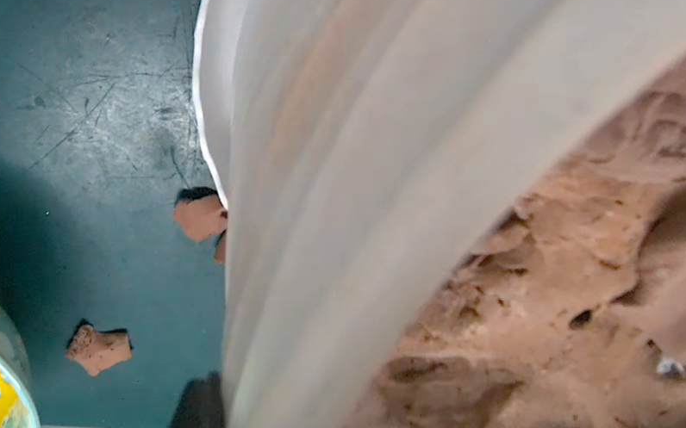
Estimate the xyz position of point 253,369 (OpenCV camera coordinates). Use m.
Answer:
(-0.012, 0.018, 0.078)

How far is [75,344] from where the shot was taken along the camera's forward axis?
0.29 m

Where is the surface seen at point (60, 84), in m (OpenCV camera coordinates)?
(-0.112, -0.047, 0.212)

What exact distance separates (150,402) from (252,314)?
0.857ft

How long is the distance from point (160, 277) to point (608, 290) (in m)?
0.19

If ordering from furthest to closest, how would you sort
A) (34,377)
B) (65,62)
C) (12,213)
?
(34,377)
(12,213)
(65,62)

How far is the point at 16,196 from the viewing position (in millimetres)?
236

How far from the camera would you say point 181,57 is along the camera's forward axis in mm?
214

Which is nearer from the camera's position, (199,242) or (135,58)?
(135,58)

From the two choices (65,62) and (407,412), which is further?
(65,62)

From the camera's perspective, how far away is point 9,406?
270 millimetres

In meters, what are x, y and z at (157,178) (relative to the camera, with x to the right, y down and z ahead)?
(-0.081, -0.014, 0.243)

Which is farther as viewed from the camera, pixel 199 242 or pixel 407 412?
pixel 199 242

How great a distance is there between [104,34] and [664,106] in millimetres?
179

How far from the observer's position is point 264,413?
72 millimetres

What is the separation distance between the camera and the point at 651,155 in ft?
0.39

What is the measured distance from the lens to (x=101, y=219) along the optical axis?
0.820 ft

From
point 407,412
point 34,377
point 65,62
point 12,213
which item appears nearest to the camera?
point 407,412

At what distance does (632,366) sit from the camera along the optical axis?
161 millimetres

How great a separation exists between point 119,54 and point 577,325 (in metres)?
0.17

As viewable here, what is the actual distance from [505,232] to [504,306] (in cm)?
1.7

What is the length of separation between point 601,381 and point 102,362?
230mm

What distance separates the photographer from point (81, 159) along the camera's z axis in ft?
0.76
